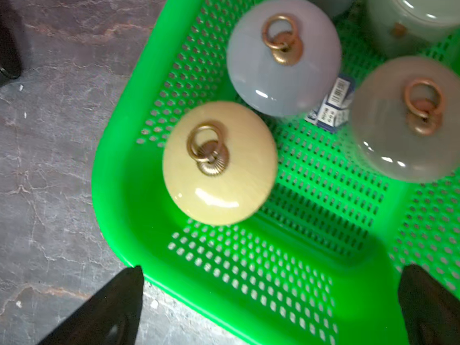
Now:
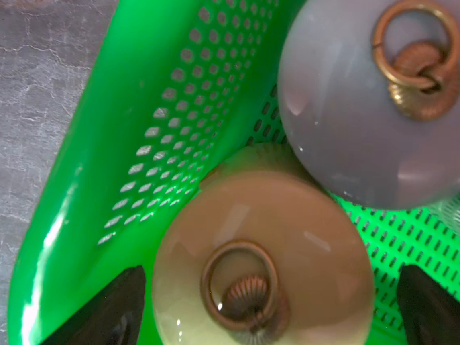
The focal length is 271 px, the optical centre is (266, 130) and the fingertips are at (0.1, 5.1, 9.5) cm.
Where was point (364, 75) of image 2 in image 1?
[261, 47]
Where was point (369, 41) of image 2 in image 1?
[260, 33]
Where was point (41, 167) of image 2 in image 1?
[92, 139]
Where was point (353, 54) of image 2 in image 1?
[255, 39]
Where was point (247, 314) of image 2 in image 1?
[207, 155]
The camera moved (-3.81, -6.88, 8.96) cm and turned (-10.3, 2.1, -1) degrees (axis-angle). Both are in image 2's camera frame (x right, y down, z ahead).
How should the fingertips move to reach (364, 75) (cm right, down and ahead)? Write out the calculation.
In image 1: (261, 47)
Lens distortion: small
With the camera's turn undone = (261, 47) rotated by (10.3, -2.1, 1) degrees = (252, -10)
Disparity in x = 252 - 364 = -112 px
Pixels from centre = 252 - 266 = -14 px
Depth = (focal length * move right - pixels from centre * move ahead) / disparity = (271 * (-3.81) - (-14) * 8.96) / (-112) = (-1032.51 - (-125.44)) / (-112) = -907.07 / (-112) = 8.1 cm
Right of the camera = (x - centre x) * depth / focal length = (364 - 266) * 8.1 / 271 = 2.9 cm
Down from the camera = (y - centre y) * depth / focal length = (75 - 130) * 8.1 / 271 = -1.6 cm
Offset = (right, down, depth) - fingertips = (2.9, -1.6, 8.1) - (0.1, 5.1, 9.5) = (2.8, -6.7, -1.4) cm
Would the fingertips close on that exact spot? no
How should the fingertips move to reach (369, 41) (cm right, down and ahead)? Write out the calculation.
In image 1: (260, 33)
Lens distortion: small
With the camera's turn undone = (260, 33) rotated by (10.3, -2.1, 1) degrees = (251, -27)
Disparity in x = 251 - 369 = -118 px
Pixels from centre = 251 - 266 = -15 px
Depth = (focal length * move right - pixels from centre * move ahead) / disparity = (271 * (-3.81) - (-15) * 8.96) / (-118) = (-1032.51 - (-134.4)) / (-118) = -898.11 / (-118) = 7.6 cm
Right of the camera ~ 2.9 cm
Down from the camera ~ -2.3 cm
Offset = (right, down, depth) - fingertips = (2.9, -2.3, 7.6) - (0.1, 5.1, 9.5) = (2.8, -7.4, -1.9) cm
Would the fingertips close on that exact spot? no
